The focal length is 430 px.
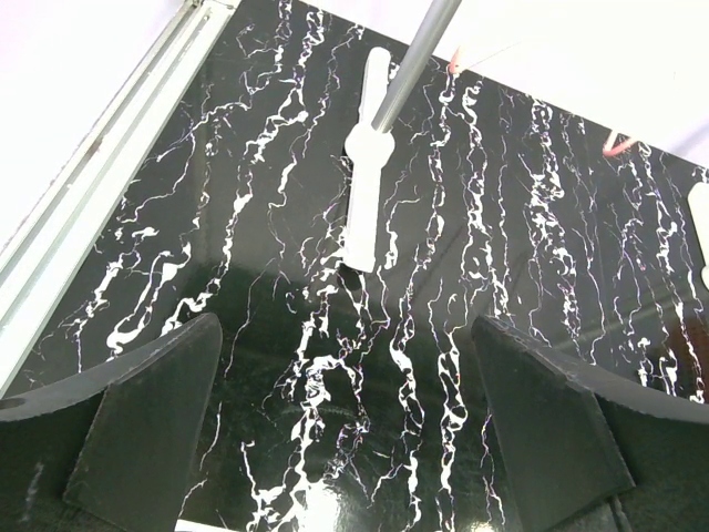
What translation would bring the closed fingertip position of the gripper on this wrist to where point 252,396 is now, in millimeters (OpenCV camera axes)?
(-91, 93, 235)

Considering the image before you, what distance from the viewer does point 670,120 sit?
2.408ft

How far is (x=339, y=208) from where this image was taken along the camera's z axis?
1.665ft

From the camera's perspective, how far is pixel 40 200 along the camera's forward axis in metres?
0.41

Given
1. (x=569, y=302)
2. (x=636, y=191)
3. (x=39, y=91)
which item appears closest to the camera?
(x=39, y=91)

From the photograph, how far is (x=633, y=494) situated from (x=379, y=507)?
351 mm

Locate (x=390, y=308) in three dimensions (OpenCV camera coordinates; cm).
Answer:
(3.7, 4.2, 46.6)

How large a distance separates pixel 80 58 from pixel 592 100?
2.453 ft

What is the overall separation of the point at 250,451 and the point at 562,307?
403 mm

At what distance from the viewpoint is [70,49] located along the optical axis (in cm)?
41.6

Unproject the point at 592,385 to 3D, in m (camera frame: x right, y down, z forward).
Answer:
(0.047, 0.023, 0.086)

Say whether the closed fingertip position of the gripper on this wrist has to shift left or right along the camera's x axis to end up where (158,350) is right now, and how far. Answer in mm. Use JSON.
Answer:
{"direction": "left", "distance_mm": 46}

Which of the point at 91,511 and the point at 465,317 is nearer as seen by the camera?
the point at 91,511

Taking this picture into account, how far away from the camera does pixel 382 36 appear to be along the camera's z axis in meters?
0.69

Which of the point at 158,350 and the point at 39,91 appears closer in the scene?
the point at 158,350

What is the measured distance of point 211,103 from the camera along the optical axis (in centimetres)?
52.5

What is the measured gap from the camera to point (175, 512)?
0.11m

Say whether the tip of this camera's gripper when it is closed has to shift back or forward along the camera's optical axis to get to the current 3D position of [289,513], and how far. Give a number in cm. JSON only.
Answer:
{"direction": "forward", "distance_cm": 20.1}

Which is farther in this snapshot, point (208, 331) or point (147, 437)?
point (208, 331)

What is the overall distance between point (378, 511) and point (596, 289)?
1.325ft

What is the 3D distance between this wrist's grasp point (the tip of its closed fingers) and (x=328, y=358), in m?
0.28

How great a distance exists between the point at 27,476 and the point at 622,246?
0.72 meters

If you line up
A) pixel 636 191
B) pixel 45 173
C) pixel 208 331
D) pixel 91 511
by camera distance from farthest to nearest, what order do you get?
pixel 636 191
pixel 45 173
pixel 208 331
pixel 91 511

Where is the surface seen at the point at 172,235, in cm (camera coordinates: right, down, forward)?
(-18.4, -3.5, 43.1)

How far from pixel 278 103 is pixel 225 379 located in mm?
358

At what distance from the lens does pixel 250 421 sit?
14.72 inches

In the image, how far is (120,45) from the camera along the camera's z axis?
0.50 metres
